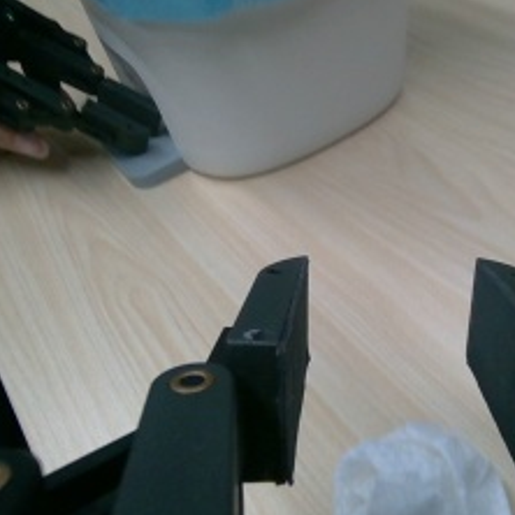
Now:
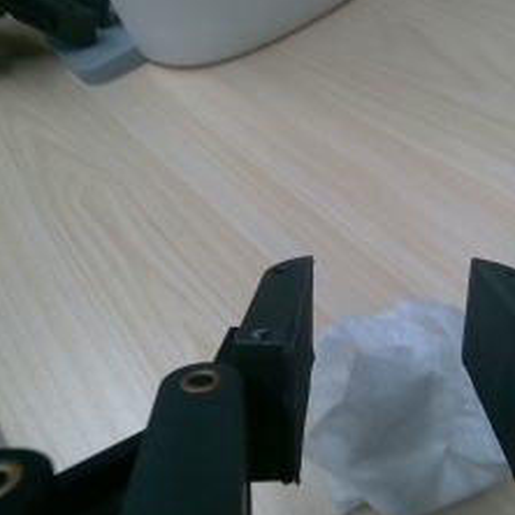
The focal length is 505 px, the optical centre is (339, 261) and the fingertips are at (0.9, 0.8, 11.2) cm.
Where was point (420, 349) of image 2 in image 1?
[425, 474]
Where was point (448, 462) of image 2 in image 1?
out of view
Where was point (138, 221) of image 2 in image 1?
[180, 323]
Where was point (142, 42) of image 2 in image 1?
[187, 152]
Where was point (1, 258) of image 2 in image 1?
[59, 350]
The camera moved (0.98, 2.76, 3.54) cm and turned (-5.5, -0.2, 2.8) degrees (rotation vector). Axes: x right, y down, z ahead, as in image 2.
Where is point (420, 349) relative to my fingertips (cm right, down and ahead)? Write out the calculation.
Same point in image 1: (425, 474)
Lens distortion: small
Without the rotation = (425, 474) rotated by (5.5, 0.2, -2.8) degrees = (433, 415)
Disparity in y = 415 - 349 = 66 px
Pixels from centre = 415 - 261 = 154 px
Depth = (focal length * move down - pixels from centre * move ahead) / disparity = (505 * 2.76 - 154 * 3.54) / 66 = (1393.8 - 545.16) / 66 = 848.64 / 66 = 12.9 cm
Right of the camera = (x - centre x) * depth / focal length = (420 - 339) * 12.9 / 505 = 2.1 cm
Down from the camera = (y - centre y) * depth / focal length = (349 - 261) * 12.9 / 505 = 2.2 cm
From the fingertips = (right, down, depth) - fingertips = (2.1, 2.2, 12.9) - (0.9, 0.8, 11.2) = (1.2, 1.4, 1.7) cm
Between the fingers? no
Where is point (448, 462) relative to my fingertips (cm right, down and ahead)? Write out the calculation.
Same point in image 1: out of view, so can't triangulate
Depth: about 13.2 cm
Right of the camera = (x - centre x) * depth / focal length = (448 - 339) * 13.2 / 505 = 2.8 cm
Down from the camera = (y - centre y) * depth / focal length = (462 - 261) * 13.2 / 505 = 5.3 cm
From the fingertips = (right, down, depth) - fingertips = (2.8, 5.3, 13.2) - (0.9, 0.8, 11.2) = (1.9, 4.5, 2.0) cm
Between the fingers? no
